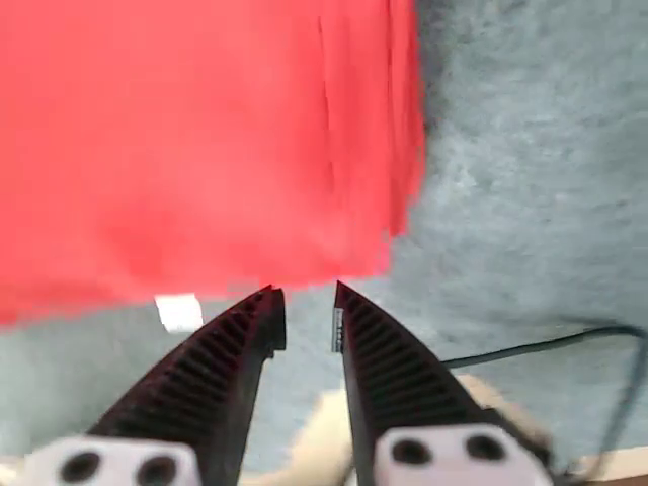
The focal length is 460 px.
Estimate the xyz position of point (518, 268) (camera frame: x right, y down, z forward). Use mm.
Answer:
(82, 12, 187)

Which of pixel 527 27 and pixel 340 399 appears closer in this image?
pixel 527 27

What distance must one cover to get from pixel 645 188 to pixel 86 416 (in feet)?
0.892

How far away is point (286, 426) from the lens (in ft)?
0.795

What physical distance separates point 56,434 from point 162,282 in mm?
125

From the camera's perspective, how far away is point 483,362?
0.717 feet

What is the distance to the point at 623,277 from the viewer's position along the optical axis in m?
0.189

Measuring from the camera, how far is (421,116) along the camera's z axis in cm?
15.6

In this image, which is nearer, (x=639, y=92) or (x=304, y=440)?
(x=639, y=92)

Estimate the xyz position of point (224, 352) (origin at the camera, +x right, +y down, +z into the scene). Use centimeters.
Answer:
(-2.1, 2.5, 10.2)

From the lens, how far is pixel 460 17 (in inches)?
5.50

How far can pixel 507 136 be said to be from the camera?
0.158 metres

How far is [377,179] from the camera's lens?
166 mm

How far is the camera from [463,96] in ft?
0.495

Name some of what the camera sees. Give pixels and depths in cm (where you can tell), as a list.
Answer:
- tag [180,311]: 20.1 cm
- red shirt [203,132]

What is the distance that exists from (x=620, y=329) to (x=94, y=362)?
240 millimetres

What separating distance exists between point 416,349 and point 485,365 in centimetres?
13.6

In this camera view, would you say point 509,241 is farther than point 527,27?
Yes
